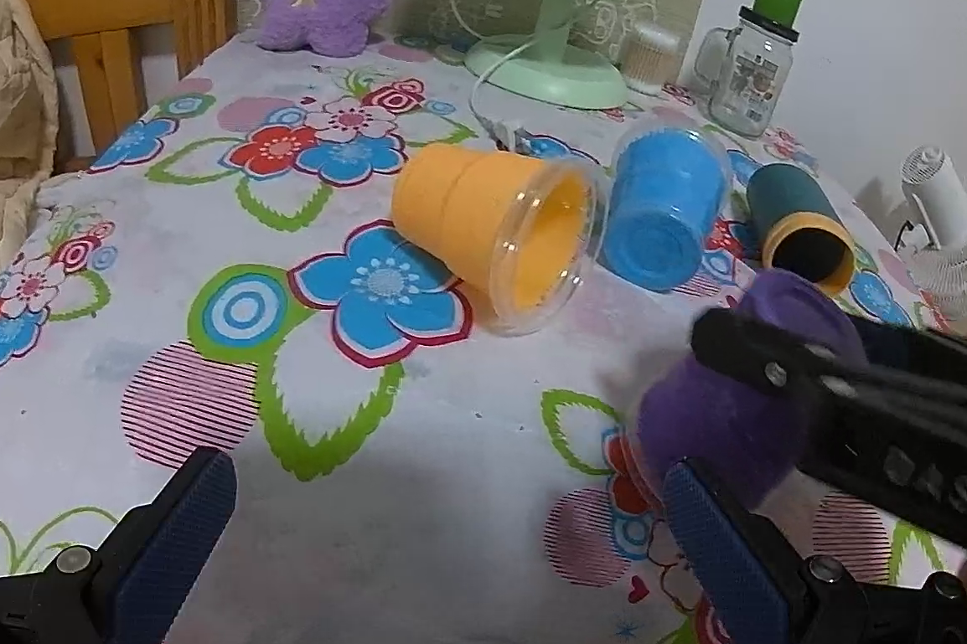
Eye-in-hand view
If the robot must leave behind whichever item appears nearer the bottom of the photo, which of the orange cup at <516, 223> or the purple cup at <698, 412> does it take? the orange cup
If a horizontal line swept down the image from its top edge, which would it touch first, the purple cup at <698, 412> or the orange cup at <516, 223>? the orange cup
